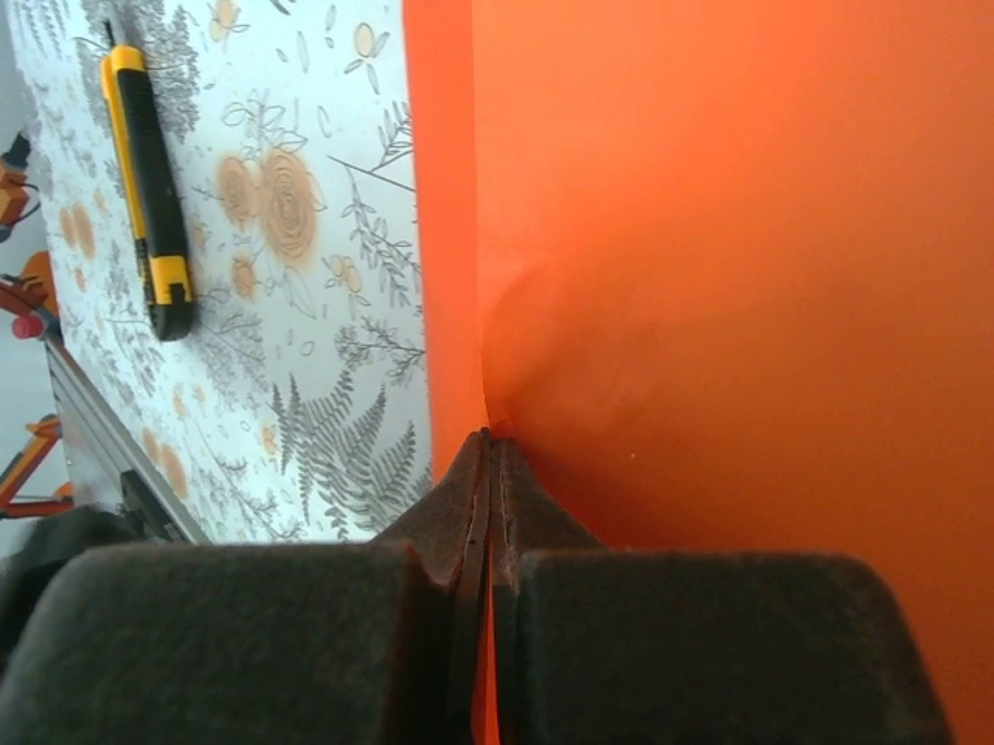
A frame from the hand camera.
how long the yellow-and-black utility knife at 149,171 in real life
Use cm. Roughly 14.5 cm.
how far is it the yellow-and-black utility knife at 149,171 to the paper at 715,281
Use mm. Roughly 285 mm.
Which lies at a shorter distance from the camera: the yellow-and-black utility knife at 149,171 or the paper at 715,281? The paper.
